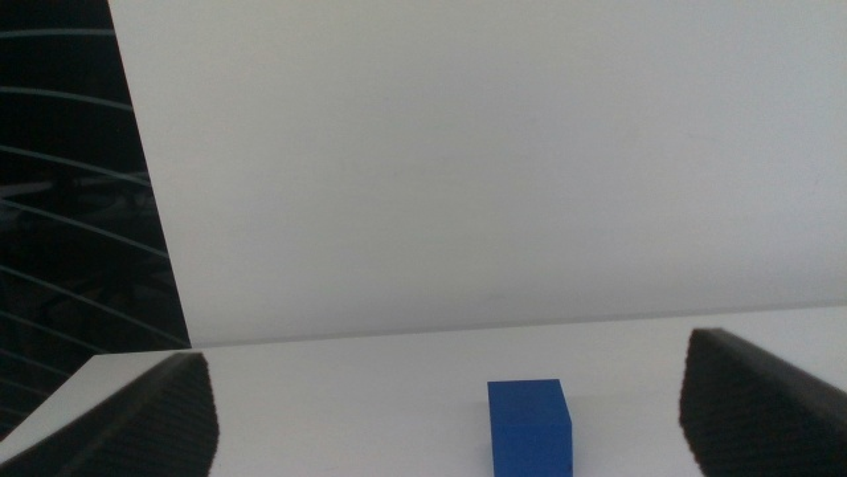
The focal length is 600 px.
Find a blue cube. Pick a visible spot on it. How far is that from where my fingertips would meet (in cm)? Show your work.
Where the fingertips would meet: at (443, 395), depth ≈ 11.9 cm
Blue cube: at (527, 406), depth ≈ 38.1 cm
Forward = object depth - fingertip depth = 38.1 - 11.9 = 26.2 cm
Right of the fingertips ≈ 6.2 cm
Down from the fingertips ≈ 7.5 cm
Total distance = √(forward² + right² + down²) = √(26.2² + 6.2² + 7.5²) = 27.9 cm
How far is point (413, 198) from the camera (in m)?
0.591
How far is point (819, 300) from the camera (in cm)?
62.4
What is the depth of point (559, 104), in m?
0.559
